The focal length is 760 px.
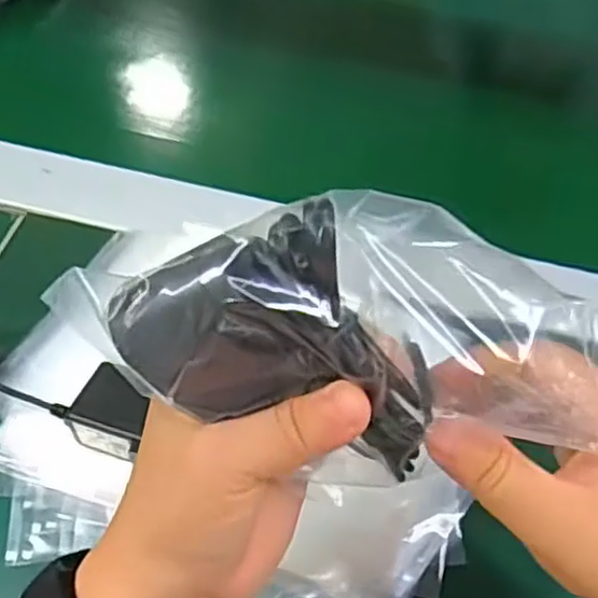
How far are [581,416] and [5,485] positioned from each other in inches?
11.25

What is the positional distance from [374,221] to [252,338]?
0.05 m

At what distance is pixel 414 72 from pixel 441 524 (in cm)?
114.1

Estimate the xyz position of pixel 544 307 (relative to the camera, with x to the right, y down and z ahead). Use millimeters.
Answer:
(71, 3, 217)

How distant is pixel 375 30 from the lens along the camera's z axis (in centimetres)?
134.8

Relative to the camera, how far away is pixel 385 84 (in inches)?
55.03

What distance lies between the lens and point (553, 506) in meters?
0.23

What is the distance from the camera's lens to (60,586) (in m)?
0.24

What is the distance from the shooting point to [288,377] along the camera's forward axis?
231mm

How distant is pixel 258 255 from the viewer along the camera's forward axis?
216 mm

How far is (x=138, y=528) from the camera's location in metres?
0.24

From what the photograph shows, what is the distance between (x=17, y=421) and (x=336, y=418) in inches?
9.24

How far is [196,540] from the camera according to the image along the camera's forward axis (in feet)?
0.74

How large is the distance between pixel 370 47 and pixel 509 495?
4.070ft

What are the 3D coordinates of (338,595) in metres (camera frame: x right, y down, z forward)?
(0.018, 0.134, 0.331)

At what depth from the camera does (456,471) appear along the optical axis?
232mm

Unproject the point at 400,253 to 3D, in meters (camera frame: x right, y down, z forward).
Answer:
(0.030, -0.012, 0.221)
